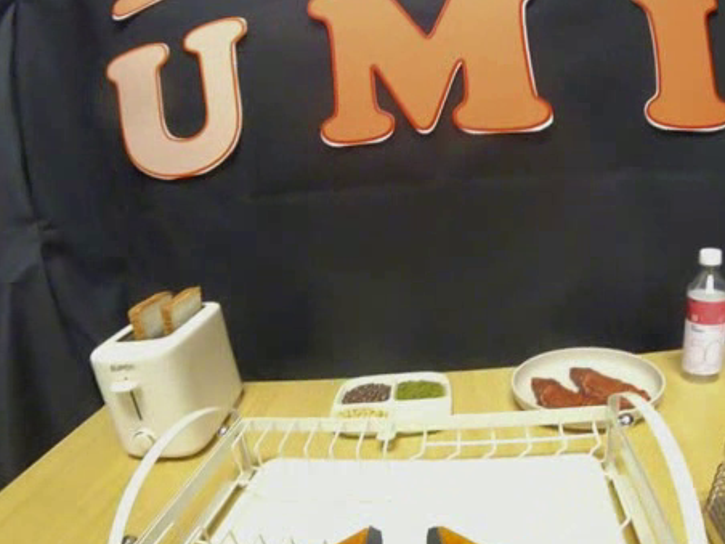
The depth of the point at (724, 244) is 66.9 cm.
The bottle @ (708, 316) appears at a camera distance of 53.0 cm.
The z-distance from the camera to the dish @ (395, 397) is 63.8 cm.
